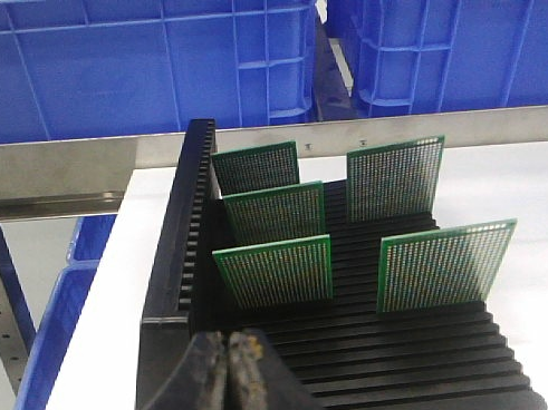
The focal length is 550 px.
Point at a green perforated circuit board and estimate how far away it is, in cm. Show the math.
Position in the image: (436, 267)
Endpoints: (379, 276), (501, 259)
Span in the image = sqrt((501 - 379)^2 + (276 - 259)^2) = 123 px
Real span ≈ 6.3 cm
Distance from the camera = focal length * real span / span in the image = 550 * 6.3 / 123 = 28.2 cm
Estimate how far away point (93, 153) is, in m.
0.591
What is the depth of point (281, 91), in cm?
55.8
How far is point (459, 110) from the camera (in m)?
0.567
